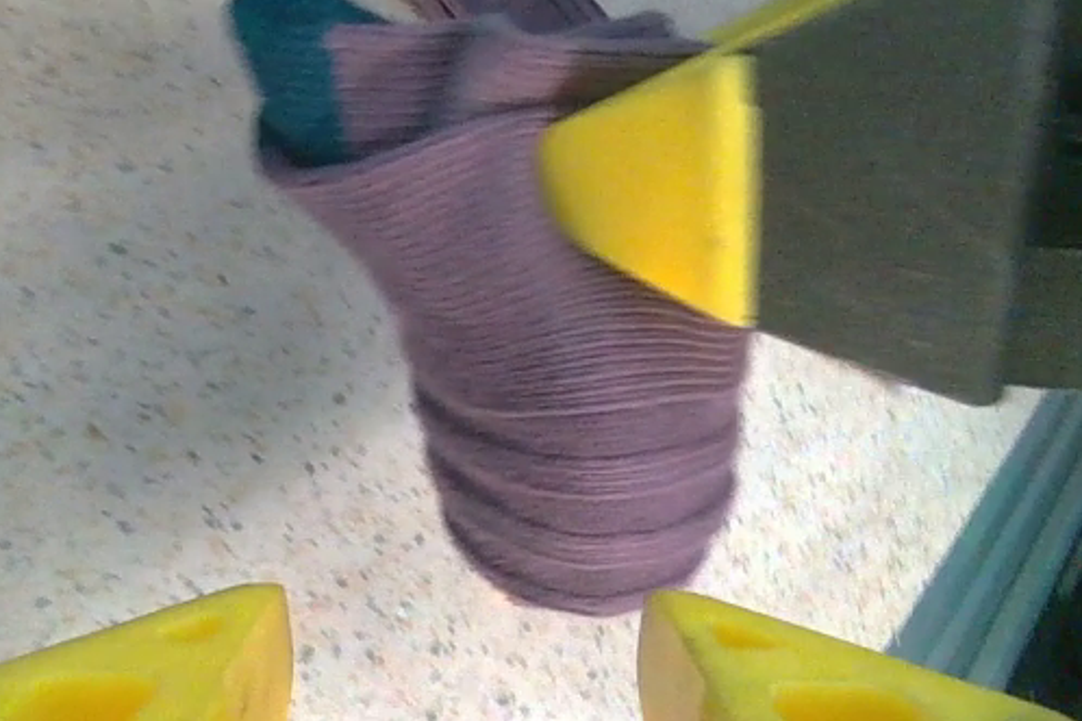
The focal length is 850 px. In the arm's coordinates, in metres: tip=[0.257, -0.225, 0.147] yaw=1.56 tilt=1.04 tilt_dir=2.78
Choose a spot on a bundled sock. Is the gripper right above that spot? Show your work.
Bundled sock: at (574, 396)
Going straight down, the gripper lands at: (173, 693)
Offset right in the picture ≈ 0.025 m
Offset up in the picture ≈ 0.036 m
Picture right, in the arm's axes = (cos(yaw), sin(yaw)) = (cos(1.56), sin(1.56)) = (0.011, 1.000)
Picture up, in the arm's axes = (-sin(yaw), cos(yaw)) = (-1.000, 0.011)
Move = offset right * picture right + offset up * picture up = 0.025 * (0.011, 1.000) + 0.036 * (-1.000, 0.011) = (-0.036, 0.025) m
Target = tip + move = (0.257, -0.225) + (-0.036, 0.025) = (0.221, -0.200) m
Length of the move = sqrt((-0.036)^2 + 0.025^2) = 0.044 m
Lined up (within 0.02 m)? 0.044 >= 0.02, so no
